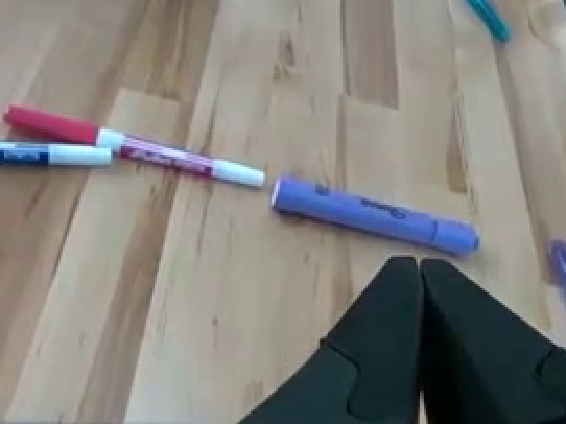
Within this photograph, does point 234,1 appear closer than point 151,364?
No

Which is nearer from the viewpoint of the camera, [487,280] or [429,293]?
[429,293]

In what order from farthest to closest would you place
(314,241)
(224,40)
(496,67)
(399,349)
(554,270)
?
1. (496,67)
2. (224,40)
3. (554,270)
4. (314,241)
5. (399,349)

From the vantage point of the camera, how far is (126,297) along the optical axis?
1.067ft

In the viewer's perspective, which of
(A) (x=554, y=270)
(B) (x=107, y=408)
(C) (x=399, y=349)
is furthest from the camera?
(A) (x=554, y=270)

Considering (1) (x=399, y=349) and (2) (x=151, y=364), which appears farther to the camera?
(2) (x=151, y=364)

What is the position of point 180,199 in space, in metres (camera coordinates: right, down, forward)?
(-0.053, -0.007, 0.366)

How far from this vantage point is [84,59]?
40.9 centimetres

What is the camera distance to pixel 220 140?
15.70 inches

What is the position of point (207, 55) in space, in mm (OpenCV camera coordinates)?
(-47, -101, 439)

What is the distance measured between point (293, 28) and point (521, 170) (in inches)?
7.47

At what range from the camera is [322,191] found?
1.226 feet

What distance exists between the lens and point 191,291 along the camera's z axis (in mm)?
335

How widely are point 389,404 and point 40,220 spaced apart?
0.995 ft

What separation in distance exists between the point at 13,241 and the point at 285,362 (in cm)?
13.7

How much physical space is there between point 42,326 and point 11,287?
0.078 ft

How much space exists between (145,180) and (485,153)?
22.9cm

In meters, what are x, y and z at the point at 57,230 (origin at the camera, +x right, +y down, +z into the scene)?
(-0.106, 0.008, 0.337)

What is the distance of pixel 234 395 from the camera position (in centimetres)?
30.9

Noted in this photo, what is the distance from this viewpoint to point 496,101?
49.3cm

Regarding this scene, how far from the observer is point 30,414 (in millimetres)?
285

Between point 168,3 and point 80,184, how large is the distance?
16.6cm

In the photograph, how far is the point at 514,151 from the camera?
1.518 feet
